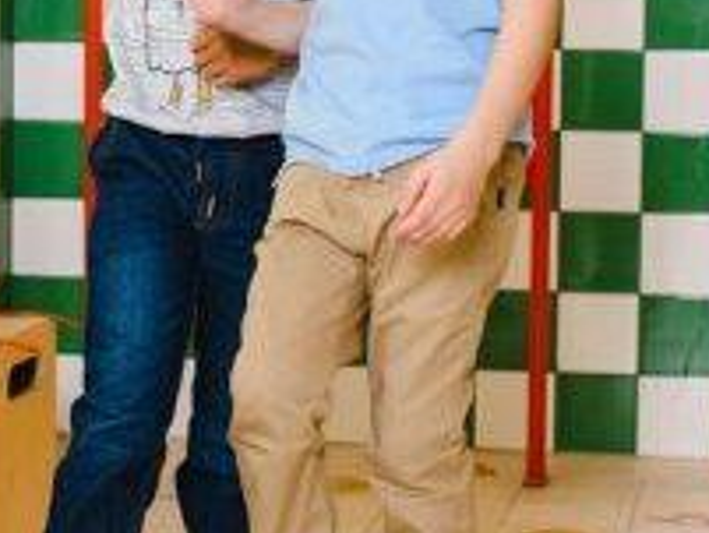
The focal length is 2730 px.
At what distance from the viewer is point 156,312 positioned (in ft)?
9.60

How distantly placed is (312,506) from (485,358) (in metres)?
1.98

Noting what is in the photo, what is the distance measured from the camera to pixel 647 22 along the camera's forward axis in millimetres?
4643

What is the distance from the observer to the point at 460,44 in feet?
8.73

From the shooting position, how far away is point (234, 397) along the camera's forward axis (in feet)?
9.06

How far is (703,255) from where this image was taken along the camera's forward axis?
15.4ft

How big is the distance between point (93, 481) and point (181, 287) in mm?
229

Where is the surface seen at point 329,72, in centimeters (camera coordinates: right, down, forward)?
(-2, -19, 271)

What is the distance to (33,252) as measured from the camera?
483 centimetres

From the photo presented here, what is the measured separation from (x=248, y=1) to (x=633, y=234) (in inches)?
79.4

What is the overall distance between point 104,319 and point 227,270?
0.47ft

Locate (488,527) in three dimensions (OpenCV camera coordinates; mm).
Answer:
(195, 385, 4124)

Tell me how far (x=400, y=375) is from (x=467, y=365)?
7cm

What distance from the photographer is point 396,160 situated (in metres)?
2.65

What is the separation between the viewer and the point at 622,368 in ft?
15.5

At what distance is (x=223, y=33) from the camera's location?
281 centimetres

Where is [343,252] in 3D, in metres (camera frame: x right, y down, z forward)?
(-0.01, -0.01, 2.70)
